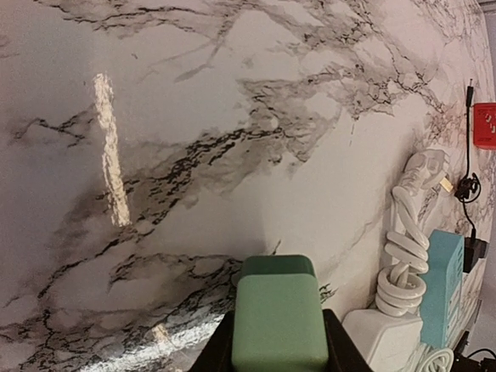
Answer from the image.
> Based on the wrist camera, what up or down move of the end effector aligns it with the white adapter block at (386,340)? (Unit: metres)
down by 0.065
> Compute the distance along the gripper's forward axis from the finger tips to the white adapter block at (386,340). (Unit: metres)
0.028
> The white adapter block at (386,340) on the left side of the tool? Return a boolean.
False
